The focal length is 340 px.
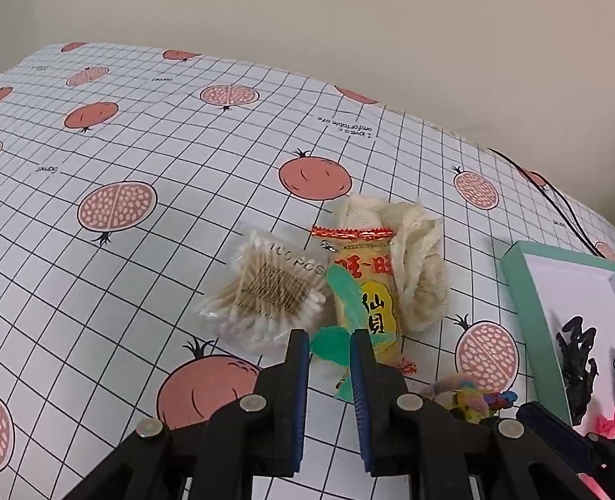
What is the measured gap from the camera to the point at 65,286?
0.19 metres

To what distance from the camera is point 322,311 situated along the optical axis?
19.3cm

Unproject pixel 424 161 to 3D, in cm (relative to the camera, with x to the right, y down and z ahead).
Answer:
(13.6, -10.5, 36.5)

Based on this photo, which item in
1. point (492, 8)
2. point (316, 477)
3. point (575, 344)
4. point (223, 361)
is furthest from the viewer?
point (492, 8)

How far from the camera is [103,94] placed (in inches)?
13.71

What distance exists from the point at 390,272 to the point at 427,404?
5.15 inches

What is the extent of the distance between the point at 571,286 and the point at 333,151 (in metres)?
0.30

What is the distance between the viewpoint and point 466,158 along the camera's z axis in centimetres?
39.5

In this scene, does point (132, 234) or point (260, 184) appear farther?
point (260, 184)

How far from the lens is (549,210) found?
1.224 feet

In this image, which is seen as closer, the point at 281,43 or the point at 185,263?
the point at 185,263

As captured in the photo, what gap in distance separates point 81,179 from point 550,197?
586 millimetres

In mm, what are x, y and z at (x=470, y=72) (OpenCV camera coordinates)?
(233, -262, 395)

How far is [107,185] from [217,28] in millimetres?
370

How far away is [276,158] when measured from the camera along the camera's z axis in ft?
1.03

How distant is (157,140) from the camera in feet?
1.00

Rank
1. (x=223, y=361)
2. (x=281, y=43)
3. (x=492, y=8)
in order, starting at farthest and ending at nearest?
(x=281, y=43) > (x=492, y=8) > (x=223, y=361)

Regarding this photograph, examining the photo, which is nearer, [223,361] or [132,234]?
[223,361]

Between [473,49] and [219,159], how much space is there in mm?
381

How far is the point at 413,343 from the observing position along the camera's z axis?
21.9cm

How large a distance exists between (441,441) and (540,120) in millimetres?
534

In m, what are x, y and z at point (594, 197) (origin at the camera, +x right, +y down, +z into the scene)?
(0.520, -0.099, 0.436)

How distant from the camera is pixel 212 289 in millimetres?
217
